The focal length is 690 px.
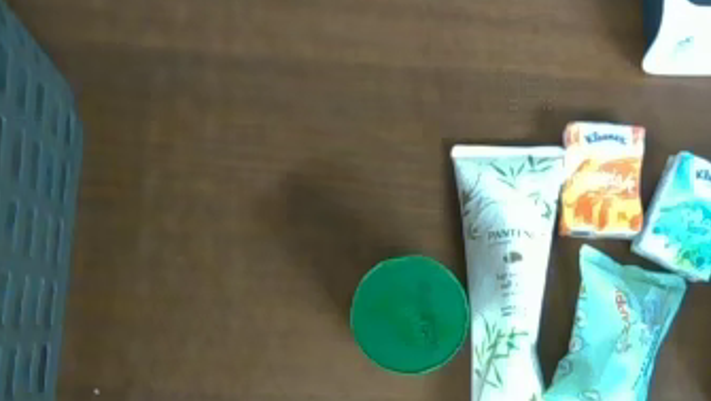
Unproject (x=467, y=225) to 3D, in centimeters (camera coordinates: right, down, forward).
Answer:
(7.5, 1.7, 45.1)

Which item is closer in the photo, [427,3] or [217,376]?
[217,376]

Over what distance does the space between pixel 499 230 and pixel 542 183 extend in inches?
1.78

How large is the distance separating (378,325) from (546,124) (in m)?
0.203

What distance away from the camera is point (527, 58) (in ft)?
1.614

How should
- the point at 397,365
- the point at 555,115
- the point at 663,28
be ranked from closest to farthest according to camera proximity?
the point at 397,365 < the point at 663,28 < the point at 555,115

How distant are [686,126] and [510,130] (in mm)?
129

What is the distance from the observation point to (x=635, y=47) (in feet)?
1.607

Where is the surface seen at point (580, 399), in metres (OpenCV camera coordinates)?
(0.136, 0.120, 0.398)

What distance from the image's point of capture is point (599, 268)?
1.388 ft

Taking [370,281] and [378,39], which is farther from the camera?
[378,39]

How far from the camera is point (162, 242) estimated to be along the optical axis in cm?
47.7

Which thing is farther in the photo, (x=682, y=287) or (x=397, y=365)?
(x=682, y=287)

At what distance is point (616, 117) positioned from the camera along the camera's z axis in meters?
0.481

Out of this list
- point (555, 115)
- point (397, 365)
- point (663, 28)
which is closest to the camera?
point (397, 365)

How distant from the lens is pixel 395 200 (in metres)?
0.476

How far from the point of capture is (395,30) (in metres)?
0.500

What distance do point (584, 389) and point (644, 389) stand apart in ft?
0.138

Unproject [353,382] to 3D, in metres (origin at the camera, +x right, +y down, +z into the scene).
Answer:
(-0.001, 0.121, 0.453)

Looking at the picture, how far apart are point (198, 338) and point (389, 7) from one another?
26.6 cm

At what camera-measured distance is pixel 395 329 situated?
37.7cm

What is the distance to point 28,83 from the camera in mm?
400

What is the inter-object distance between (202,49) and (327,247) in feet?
0.545
